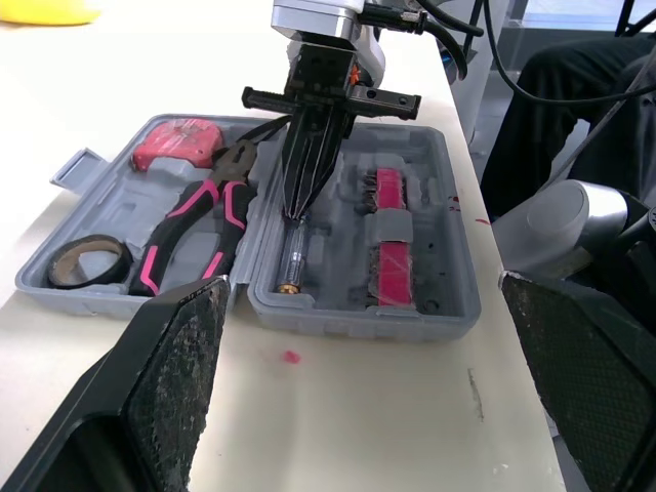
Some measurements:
Prompt: Based on this photo, what's the distance between point <72, 18> and point <33, 419> (centimeters)? Just the number.
Response: 58.7

Prompt: How far from point <325, 367> is point <57, 364> (centimeters)? Just the number.
Response: 12.3

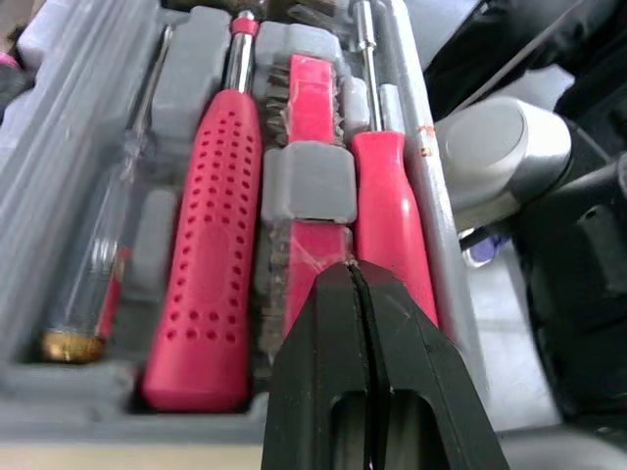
Prompt: Based on this photo, what's the distance between point <247, 67> and point <92, 34> (centimeters)? Just the number.
Response: 5.0

Prompt: How far from point <455, 329> is point <166, 181> (centimeters)? Just the number.
Response: 9.2

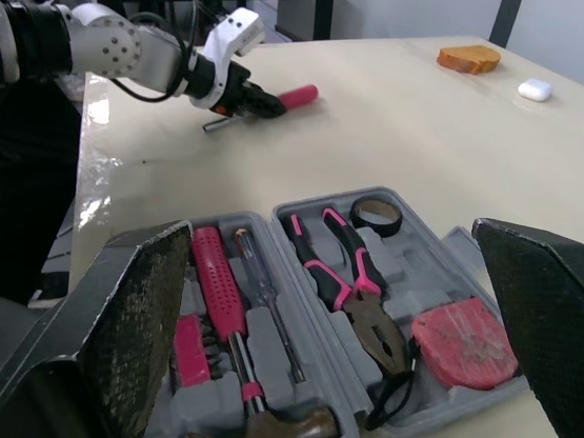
Prompt: Based on this photo, what's the distance between point <207, 402> and point <454, 183> (centimeters)? Just the number.
Response: 31.3

Prompt: How far from point <481, 56> is point <507, 320> (centimeters)? Just the number.
Response: 70.0

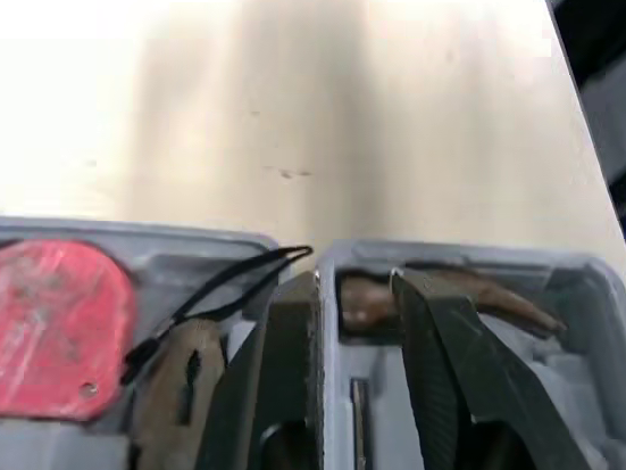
Prompt: Based on this photo, what's the distance between point <116, 91> and point <218, 332> (centimeters)? Just the number.
Response: 13.2

Prompt: How far from point <484, 272> is point <232, 393> (centimeters)? Just the number.
Response: 13.4

